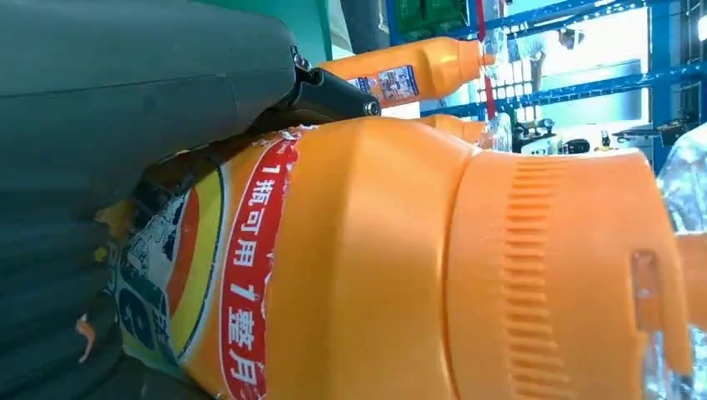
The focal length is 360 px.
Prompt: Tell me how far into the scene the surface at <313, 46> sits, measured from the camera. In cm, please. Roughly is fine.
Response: About 66 cm

